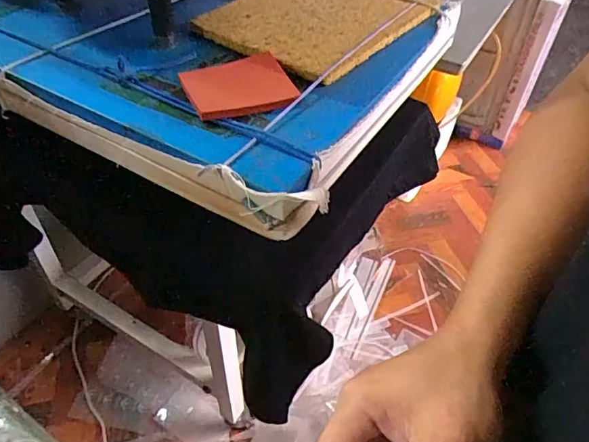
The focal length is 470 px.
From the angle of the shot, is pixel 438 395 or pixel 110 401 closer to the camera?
pixel 438 395

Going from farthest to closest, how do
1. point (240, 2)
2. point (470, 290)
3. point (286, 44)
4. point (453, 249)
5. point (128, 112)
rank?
point (453, 249), point (240, 2), point (286, 44), point (128, 112), point (470, 290)

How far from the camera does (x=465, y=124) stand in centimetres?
208.9

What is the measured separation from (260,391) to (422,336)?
104.7 cm

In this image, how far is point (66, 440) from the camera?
1.163m

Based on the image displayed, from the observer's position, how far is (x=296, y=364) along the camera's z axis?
1.614ft

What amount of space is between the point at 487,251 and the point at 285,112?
0.642 ft

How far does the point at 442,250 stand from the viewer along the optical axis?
1.685m

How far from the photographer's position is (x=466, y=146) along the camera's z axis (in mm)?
2118

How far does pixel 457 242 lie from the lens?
1.708 metres

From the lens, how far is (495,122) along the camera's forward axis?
2092 mm

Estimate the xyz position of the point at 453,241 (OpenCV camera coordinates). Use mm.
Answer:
(577, 71, 1711)

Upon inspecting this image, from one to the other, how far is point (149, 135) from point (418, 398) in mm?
272

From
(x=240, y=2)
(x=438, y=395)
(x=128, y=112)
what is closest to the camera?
(x=438, y=395)

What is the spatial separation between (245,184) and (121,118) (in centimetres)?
13.3

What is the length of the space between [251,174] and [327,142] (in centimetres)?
7.0

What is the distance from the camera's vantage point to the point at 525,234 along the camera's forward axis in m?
0.293

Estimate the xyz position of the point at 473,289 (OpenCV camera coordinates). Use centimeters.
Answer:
(10.7, 4.0, 28.4)

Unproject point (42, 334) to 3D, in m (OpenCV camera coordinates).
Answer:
(-0.717, 0.323, 1.383)

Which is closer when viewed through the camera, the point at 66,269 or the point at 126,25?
the point at 126,25

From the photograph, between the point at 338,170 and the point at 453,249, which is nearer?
the point at 338,170

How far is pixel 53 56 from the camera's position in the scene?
453mm

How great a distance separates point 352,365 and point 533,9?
140.3cm
